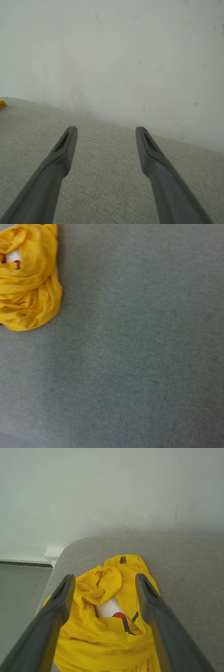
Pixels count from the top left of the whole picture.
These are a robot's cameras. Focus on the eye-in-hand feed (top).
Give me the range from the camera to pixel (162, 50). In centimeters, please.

34.9 cm

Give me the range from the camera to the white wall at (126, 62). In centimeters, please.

40.0 cm

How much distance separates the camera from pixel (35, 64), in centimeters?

56.6 cm

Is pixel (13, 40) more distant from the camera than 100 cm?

no

